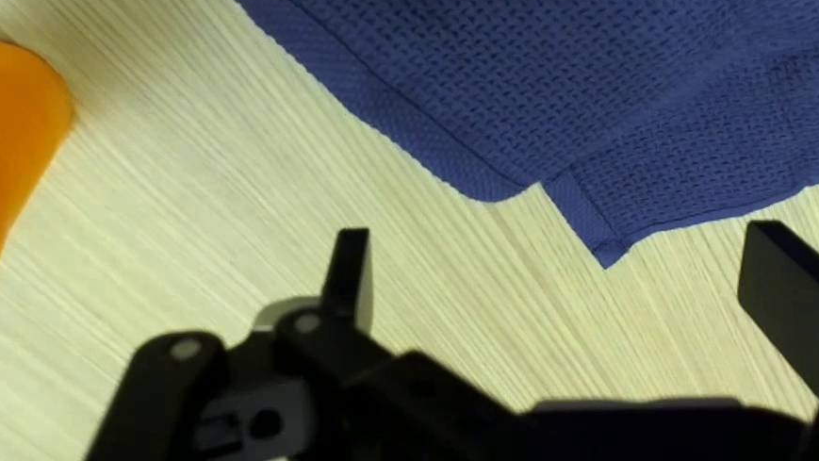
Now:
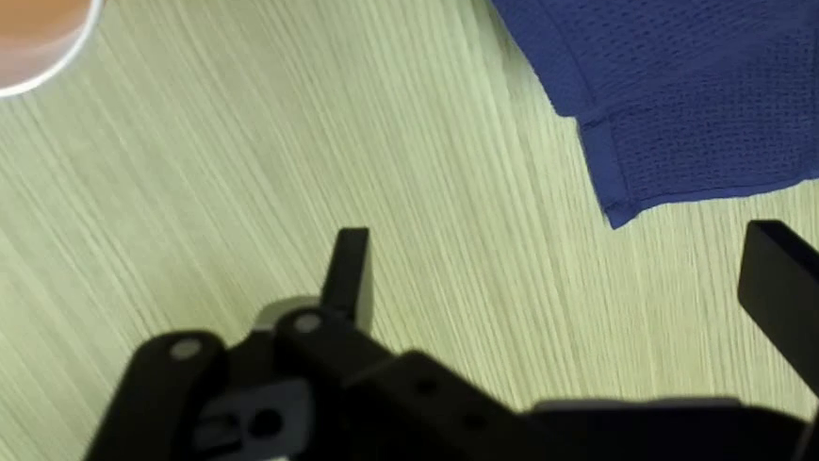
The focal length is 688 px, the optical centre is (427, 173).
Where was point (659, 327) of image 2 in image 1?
[687, 342]
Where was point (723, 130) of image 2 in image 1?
[697, 157]
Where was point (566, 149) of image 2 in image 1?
[536, 203]
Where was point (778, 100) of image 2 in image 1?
[747, 121]
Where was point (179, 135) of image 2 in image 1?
[163, 262]
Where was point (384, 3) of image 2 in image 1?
[306, 113]
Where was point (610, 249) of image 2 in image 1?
[611, 282]
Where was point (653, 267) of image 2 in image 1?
[664, 290]
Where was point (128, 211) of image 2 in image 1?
[144, 330]
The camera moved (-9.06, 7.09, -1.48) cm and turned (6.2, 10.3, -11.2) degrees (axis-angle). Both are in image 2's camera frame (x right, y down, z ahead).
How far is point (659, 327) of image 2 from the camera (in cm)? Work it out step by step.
Match in image 1: (687, 342)
Lens distortion: small
Corrected for the turn = (687, 342) rotated by (-6.2, -10.3, 11.2) degrees = (517, 449)
Shift in x = 517 − 659 = -142 px
Pixels from centre = 517 − 427 = 90 px
Depth = (focal length × move right − pixels from centre × move ahead) ÷ shift = (688 × (-9.06) − 90 × (-1.48)) ÷ (-142) = (-6233.28 − (-133.2)) ÷ (-142) = -6100.08 ÷ (-142) = 43.0 cm
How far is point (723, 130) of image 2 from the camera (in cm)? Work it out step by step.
Match in image 1: (697, 157)
Lens distortion: small
Corrected for the turn = (697, 157) rotated by (-6.2, -10.3, 11.2) degrees = (555, 269)
Shift in x = 555 − 723 = -168 px
Pixels from centre = 555 − 427 = 128 px
Depth = (focal length × move right − pixels from centre × move ahead) ÷ shift = (688 × (-9.06) − 128 × (-1.48)) ÷ (-168) = (-6233.28 − (-189.44)) ÷ (-168) = -6043.84 ÷ (-168) = 36.0 cm
